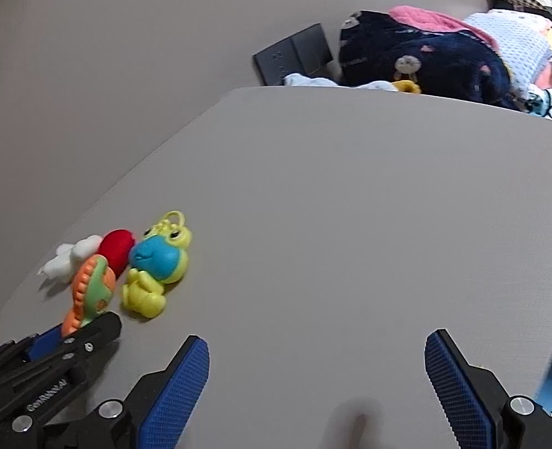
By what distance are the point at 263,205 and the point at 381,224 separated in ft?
0.321

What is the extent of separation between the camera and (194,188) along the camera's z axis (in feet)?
1.095

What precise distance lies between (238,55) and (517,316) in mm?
523

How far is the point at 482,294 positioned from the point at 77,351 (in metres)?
0.220

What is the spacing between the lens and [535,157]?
0.195 metres

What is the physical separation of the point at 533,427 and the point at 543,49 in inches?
40.25

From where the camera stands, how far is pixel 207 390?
0.170 meters

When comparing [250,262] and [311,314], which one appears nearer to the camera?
[311,314]

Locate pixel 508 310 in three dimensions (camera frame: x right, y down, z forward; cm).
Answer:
(11.4, 4.1, 13.6)

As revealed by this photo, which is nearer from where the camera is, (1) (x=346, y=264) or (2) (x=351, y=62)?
(1) (x=346, y=264)

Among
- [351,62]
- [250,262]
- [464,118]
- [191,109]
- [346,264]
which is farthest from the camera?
[351,62]

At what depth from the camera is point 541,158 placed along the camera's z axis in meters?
0.192

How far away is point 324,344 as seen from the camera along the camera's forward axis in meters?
0.165

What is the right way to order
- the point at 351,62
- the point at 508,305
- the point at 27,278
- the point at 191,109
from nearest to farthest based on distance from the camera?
the point at 508,305
the point at 27,278
the point at 191,109
the point at 351,62

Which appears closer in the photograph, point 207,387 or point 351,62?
point 207,387

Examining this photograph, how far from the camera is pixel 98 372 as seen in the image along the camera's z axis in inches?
8.22

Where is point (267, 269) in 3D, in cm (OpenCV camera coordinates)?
(-0.5, 2.9, 21.8)

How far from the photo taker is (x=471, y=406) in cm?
6.9

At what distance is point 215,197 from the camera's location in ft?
1.002

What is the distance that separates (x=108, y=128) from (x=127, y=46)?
115 mm

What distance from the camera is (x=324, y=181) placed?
261mm

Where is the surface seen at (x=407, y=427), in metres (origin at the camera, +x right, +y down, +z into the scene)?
(0.055, 0.087, 0.119)

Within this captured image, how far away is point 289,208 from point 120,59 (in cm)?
33.6
